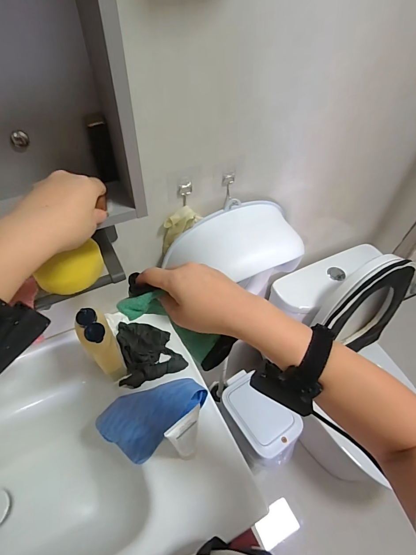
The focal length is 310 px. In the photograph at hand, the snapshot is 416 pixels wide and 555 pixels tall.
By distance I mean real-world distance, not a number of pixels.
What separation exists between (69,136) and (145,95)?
0.148 m

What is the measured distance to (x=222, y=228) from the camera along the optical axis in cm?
63.7

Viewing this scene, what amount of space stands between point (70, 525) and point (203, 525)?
305 mm

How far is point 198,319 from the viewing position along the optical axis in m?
0.322

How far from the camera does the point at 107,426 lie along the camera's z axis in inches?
23.50

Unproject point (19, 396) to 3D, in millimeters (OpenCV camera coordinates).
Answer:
(-400, 252, 665)

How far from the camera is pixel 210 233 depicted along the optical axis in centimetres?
62.8

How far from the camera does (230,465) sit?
0.553m

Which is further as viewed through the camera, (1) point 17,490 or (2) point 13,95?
(1) point 17,490

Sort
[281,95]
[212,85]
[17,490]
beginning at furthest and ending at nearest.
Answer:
[17,490] > [281,95] > [212,85]

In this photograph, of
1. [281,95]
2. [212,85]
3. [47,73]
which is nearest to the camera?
[47,73]

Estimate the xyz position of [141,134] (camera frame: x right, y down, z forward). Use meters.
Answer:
(-0.106, -0.228, 0.503)

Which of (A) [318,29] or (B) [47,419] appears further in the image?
(B) [47,419]

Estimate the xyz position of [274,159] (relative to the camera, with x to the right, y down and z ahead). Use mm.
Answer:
(134, -239, 633)

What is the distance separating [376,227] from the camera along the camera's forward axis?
1078 mm

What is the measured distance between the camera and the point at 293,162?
661 mm

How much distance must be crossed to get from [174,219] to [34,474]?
0.599 m

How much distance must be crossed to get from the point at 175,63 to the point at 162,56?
20 millimetres

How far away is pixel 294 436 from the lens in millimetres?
1060

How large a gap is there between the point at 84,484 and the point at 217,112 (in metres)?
0.760

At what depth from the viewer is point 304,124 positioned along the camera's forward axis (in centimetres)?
61.1

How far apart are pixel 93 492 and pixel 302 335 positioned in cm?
59.9

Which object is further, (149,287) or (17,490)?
(17,490)
